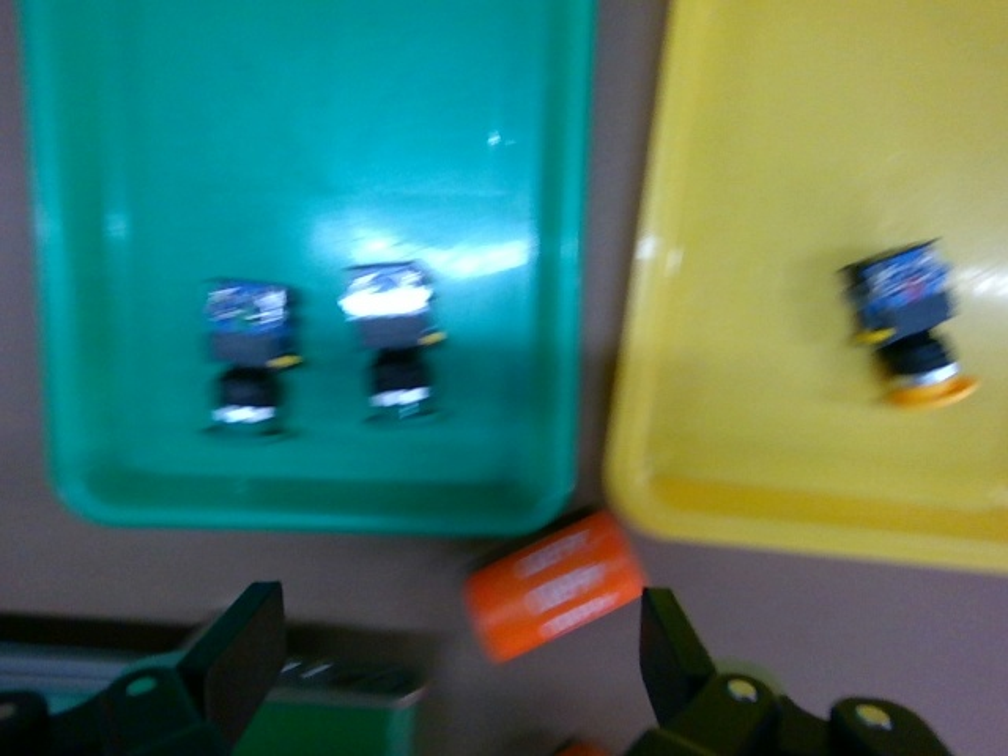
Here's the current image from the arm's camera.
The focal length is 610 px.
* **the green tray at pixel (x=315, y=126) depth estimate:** 30 cm
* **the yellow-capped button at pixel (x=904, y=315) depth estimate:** 29 cm
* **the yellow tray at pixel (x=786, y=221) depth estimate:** 31 cm
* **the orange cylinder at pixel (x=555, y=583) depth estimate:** 29 cm
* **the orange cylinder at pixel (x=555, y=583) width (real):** 5 cm
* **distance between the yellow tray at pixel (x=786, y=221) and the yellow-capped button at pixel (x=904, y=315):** 7 cm
